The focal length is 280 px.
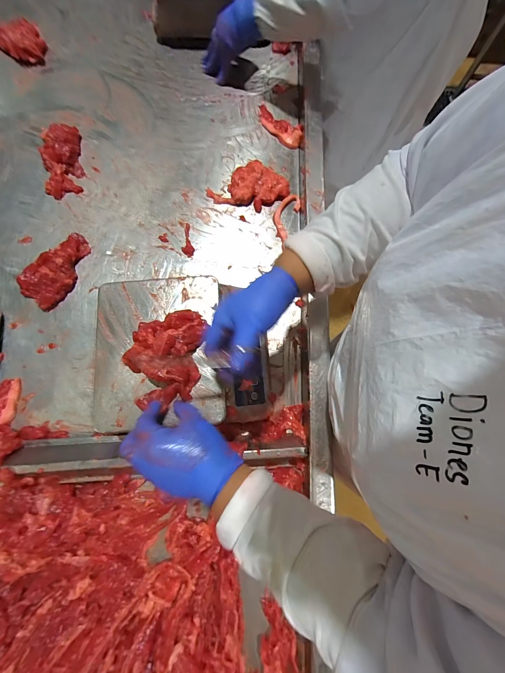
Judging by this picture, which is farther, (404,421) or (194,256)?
(194,256)

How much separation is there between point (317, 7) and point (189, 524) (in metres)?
0.902

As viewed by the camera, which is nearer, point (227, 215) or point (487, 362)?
point (487, 362)

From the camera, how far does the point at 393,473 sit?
196mm

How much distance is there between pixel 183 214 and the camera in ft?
1.971

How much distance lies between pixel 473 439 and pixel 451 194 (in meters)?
0.181

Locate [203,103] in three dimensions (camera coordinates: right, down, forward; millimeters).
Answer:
(-113, -543, 652)

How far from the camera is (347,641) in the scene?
212mm

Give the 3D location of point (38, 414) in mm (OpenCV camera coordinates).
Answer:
(-394, 145, 516)

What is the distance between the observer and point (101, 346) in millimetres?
416

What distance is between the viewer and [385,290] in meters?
0.250

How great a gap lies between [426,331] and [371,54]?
721 millimetres

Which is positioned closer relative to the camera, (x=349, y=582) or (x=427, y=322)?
(x=427, y=322)

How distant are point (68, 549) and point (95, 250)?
0.541 metres

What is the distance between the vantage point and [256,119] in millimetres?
642

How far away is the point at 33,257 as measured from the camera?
0.577 meters

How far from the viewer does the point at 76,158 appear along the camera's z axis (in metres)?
0.610

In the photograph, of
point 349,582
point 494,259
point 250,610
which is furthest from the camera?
point 250,610

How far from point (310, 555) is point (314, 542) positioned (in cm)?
1.1

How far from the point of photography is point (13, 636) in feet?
1.304

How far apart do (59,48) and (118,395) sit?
33.84 inches

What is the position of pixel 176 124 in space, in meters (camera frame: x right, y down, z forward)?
(-0.175, -0.487, 0.643)

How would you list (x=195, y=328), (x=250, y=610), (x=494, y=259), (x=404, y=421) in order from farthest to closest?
(x=250, y=610), (x=195, y=328), (x=404, y=421), (x=494, y=259)
